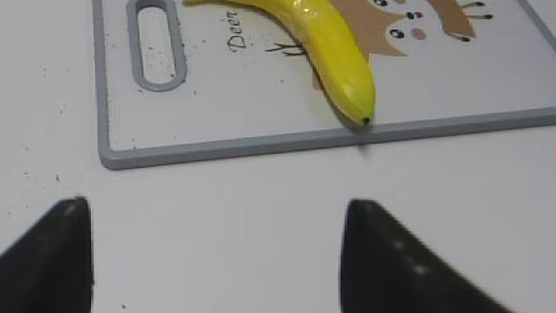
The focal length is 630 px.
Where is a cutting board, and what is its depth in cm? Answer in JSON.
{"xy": [206, 81], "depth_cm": 45.2}
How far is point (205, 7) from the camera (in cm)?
50.5
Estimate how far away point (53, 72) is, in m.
0.46
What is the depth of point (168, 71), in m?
0.46
